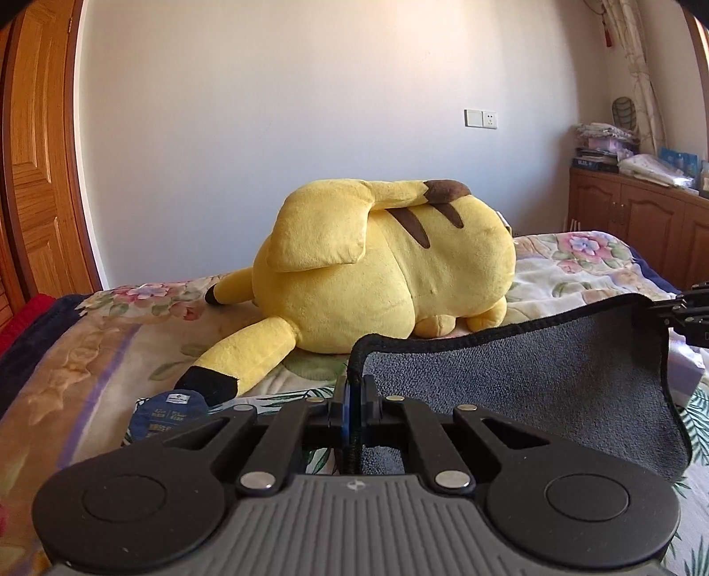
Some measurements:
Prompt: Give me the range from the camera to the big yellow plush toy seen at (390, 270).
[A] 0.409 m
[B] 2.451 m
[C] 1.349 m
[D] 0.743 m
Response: A

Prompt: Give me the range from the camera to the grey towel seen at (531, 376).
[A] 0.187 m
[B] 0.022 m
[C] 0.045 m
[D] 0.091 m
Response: A

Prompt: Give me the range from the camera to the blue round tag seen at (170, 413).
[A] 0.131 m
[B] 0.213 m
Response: B

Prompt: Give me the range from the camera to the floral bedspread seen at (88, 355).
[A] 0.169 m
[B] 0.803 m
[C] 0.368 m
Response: C

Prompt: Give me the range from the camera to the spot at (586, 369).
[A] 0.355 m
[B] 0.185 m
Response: B

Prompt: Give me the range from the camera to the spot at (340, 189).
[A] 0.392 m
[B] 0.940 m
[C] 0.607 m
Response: A

